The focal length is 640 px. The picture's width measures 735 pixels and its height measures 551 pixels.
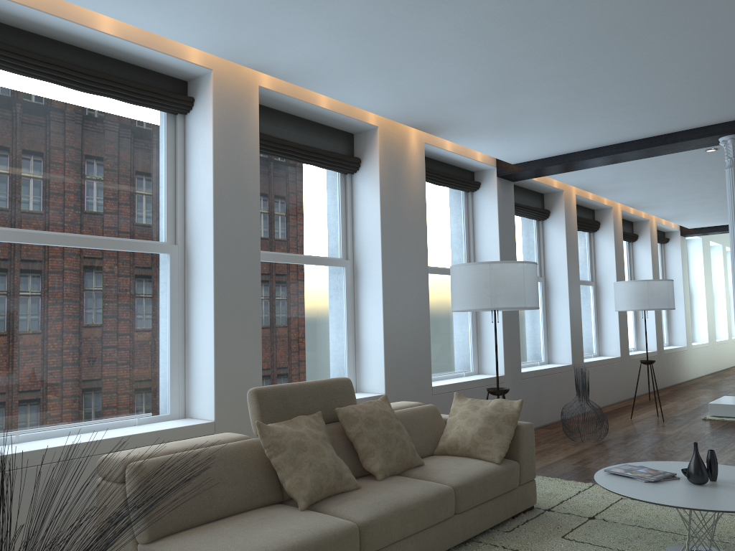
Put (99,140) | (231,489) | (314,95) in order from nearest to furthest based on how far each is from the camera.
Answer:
1. (231,489)
2. (99,140)
3. (314,95)

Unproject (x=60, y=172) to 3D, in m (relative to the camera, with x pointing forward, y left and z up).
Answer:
(3.82, 1.84, 0.62)

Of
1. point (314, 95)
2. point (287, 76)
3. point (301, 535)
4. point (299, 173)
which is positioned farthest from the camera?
point (299, 173)

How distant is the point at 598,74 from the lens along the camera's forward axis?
178 inches

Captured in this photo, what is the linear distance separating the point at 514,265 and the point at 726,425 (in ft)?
14.2

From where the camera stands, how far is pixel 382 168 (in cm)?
560

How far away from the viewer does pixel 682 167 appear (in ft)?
24.2

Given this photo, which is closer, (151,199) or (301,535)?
(301,535)

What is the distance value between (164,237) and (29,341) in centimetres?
110

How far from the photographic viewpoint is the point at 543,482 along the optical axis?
16.1 feet

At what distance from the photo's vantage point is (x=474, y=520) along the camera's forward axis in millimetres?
3643

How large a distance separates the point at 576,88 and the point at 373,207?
6.22 feet

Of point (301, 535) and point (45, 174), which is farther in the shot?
point (45, 174)

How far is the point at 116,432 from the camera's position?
3752 mm

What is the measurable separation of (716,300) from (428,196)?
39.7ft

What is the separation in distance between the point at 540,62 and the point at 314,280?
2.43m

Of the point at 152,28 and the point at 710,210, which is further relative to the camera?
the point at 710,210

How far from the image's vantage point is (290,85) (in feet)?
15.8

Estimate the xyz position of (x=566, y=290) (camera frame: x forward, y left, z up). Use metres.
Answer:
(8.48, -2.65, -0.20)

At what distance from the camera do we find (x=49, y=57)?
3723mm

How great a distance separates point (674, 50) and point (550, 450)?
12.4 ft

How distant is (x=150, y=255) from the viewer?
4191mm

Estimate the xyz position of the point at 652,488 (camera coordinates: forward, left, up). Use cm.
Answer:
(324, -145, -108)
